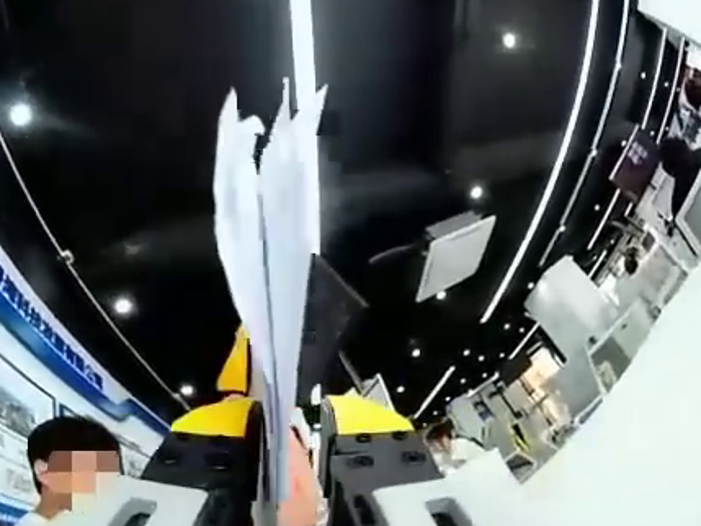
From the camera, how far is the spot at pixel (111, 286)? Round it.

85 in.

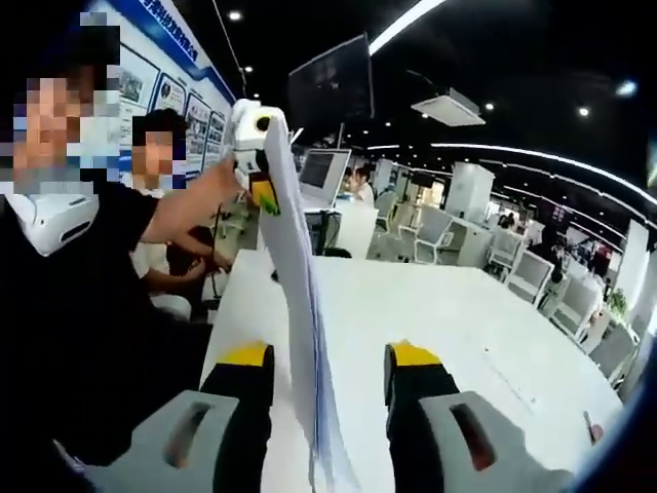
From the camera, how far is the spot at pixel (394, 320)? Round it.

19 in.

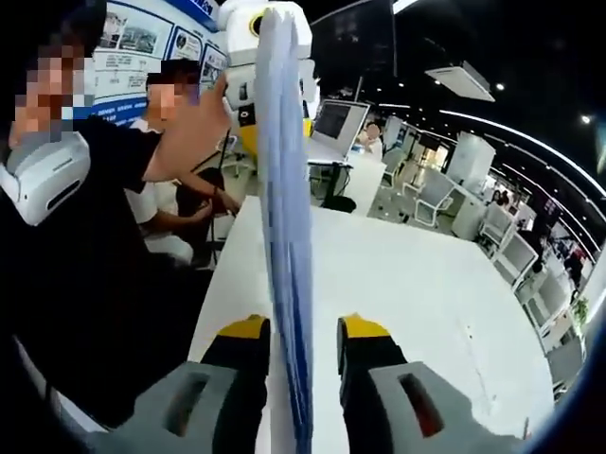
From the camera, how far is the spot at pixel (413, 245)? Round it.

24 in.

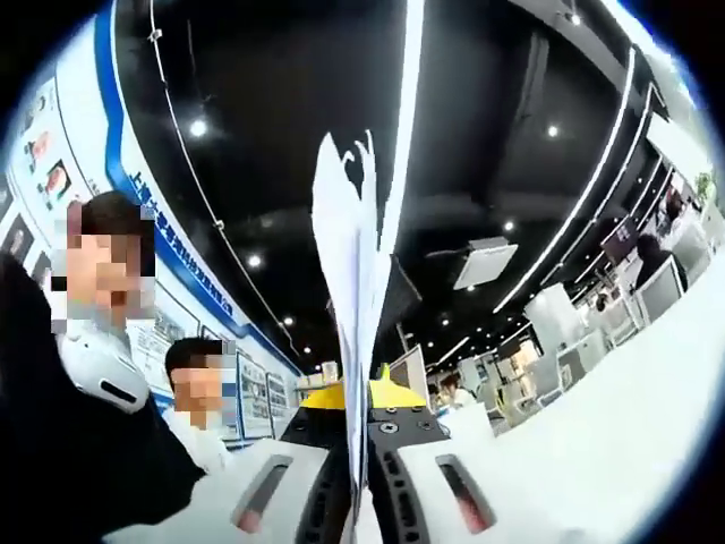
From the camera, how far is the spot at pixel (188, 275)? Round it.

67 in.

